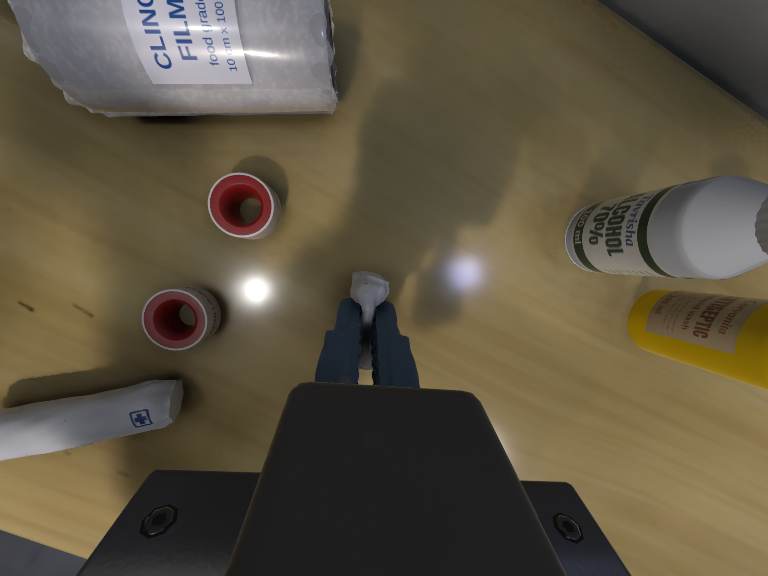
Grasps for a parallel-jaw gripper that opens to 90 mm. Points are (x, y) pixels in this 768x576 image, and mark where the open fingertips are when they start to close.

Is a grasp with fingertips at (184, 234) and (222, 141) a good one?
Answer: No

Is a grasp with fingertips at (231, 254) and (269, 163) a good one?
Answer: Yes

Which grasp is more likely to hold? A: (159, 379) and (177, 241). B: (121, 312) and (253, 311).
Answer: B

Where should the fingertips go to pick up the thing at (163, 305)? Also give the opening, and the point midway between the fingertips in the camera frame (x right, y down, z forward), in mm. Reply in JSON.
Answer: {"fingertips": [[169, 269], [208, 359]], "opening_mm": 55, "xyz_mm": [-111, 16, 172]}

